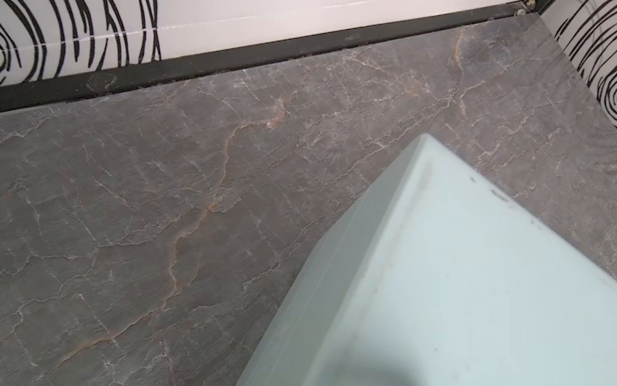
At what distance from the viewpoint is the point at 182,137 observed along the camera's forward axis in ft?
0.94

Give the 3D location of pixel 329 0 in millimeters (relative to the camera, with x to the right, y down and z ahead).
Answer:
(25, -202, 396)

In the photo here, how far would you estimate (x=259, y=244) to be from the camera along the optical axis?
0.882 ft

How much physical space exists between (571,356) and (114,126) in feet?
1.04

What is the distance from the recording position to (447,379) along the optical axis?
0.10 metres

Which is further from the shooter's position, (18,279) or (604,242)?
(604,242)

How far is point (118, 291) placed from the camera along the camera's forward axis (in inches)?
8.96

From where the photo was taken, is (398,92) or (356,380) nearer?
(356,380)

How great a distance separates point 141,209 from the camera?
255mm

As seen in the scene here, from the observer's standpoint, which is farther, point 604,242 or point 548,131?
point 548,131

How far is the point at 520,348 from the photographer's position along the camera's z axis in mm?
107

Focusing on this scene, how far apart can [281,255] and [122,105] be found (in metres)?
0.17

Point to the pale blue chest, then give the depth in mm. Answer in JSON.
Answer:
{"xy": [462, 290], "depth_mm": 109}

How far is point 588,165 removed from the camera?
0.44 metres

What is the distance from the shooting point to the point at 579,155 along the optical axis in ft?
1.44

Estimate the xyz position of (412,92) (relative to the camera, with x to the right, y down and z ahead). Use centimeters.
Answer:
(12.2, -10.8, 39.1)

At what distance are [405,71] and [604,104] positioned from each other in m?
0.41

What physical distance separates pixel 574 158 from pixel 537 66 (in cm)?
14.2
